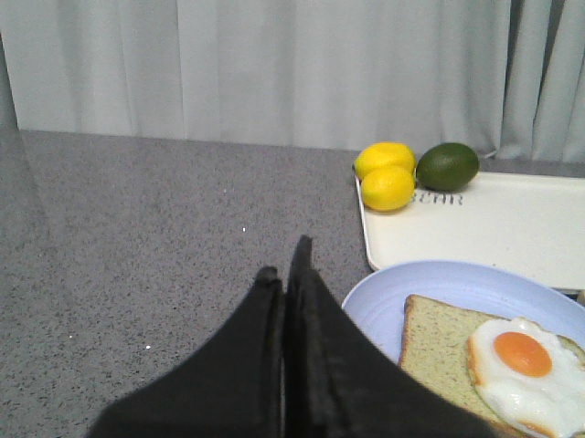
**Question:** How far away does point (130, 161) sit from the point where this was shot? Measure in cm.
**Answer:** 68 centimeters.

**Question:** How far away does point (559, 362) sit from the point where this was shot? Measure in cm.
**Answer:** 32 centimeters.

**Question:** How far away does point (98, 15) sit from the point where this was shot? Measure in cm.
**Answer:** 68 centimeters.

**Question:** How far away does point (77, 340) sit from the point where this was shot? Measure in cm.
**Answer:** 37 centimeters.

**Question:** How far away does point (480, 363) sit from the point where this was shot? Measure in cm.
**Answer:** 32 centimeters.

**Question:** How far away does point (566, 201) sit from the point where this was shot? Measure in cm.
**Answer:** 62 centimeters.

